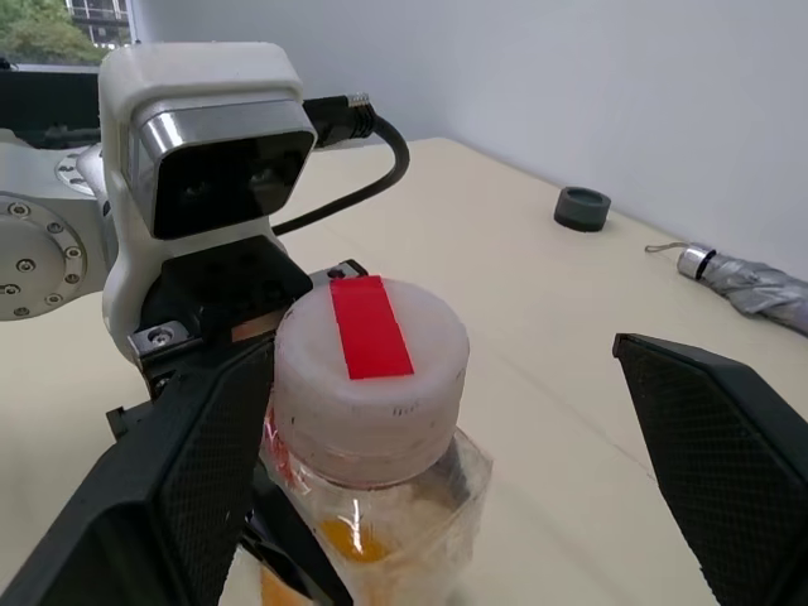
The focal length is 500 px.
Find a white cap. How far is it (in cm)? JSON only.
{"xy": [369, 432], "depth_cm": 9.7}
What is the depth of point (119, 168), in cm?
13.5
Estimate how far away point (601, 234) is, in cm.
63.1
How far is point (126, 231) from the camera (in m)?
0.15
